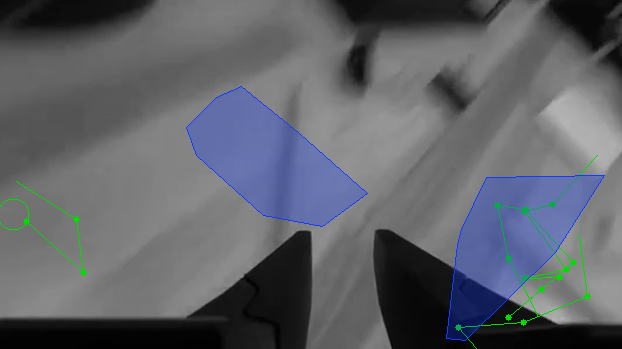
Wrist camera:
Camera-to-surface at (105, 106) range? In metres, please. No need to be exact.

0.16

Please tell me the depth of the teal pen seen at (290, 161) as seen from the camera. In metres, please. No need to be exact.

0.19

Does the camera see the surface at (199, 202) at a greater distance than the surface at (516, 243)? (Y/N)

N

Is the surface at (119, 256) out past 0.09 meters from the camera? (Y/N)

Y

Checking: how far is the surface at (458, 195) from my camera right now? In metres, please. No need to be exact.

0.23

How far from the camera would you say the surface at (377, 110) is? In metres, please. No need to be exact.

0.24

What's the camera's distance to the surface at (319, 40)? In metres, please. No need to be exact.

0.25

